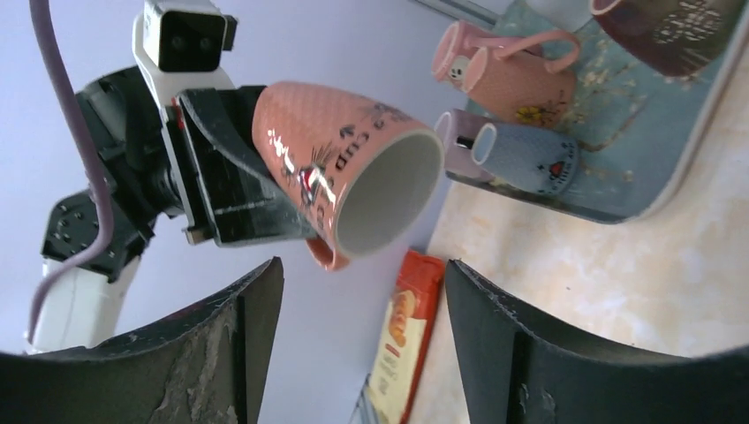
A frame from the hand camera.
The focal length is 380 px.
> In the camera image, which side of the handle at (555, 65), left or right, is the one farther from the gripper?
Right
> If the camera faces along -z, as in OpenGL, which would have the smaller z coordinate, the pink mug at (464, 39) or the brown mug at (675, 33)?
The pink mug
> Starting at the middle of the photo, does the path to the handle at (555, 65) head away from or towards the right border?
Towards
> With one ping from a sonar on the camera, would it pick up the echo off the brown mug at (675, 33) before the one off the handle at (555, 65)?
Yes
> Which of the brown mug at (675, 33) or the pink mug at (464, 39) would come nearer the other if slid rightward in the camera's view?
The pink mug
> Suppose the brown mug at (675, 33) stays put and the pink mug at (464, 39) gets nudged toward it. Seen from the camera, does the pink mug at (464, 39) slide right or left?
Right
